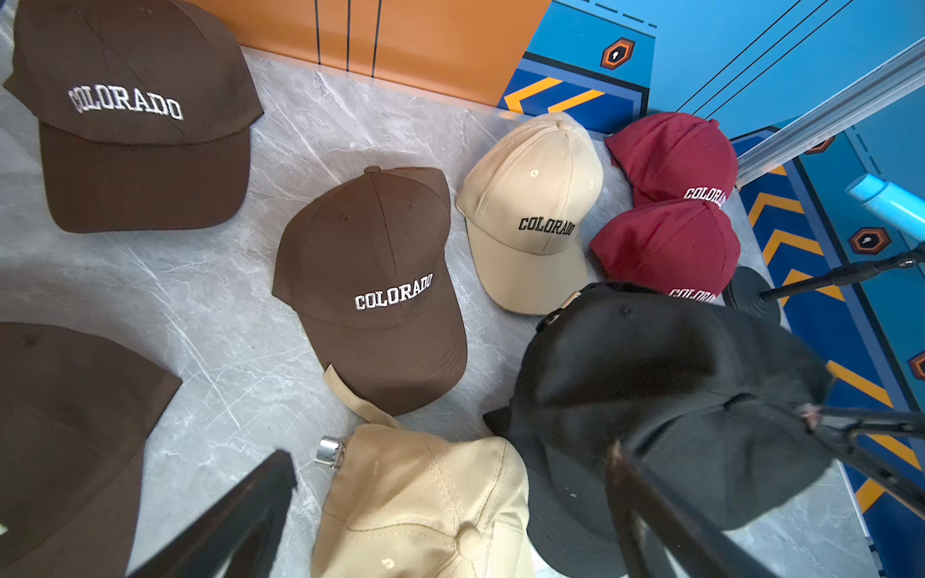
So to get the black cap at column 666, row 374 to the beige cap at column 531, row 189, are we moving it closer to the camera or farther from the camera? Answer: farther
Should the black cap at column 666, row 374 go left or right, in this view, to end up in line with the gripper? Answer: left
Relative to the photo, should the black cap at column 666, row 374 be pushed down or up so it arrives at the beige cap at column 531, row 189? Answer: up
